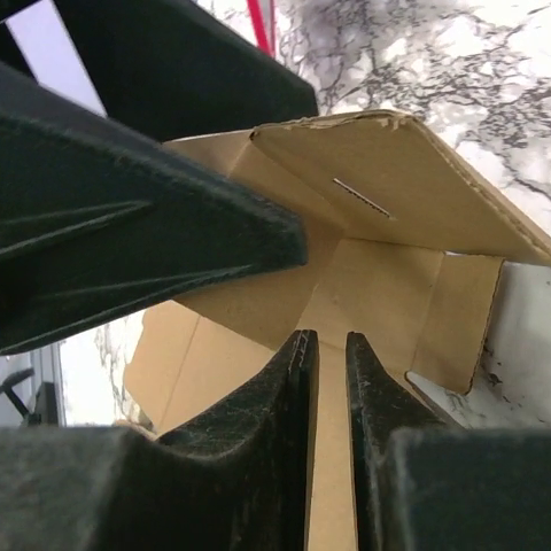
Measured along the approach axis, the fingertips are short of the cardboard @ (414, 229) by 37 millimeters.
Measured sideways from the fingers, the position of the cardboard @ (414, 229) is 27 millimeters to the right.
